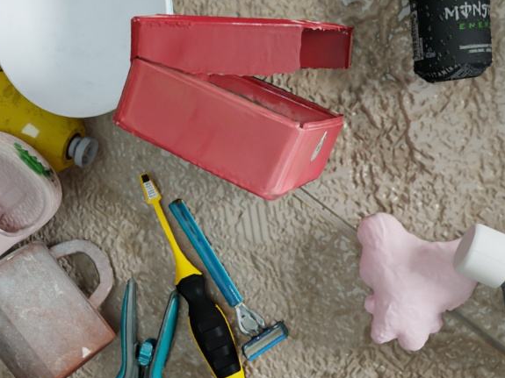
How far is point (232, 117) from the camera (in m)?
0.499
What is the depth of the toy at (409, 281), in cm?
59.5
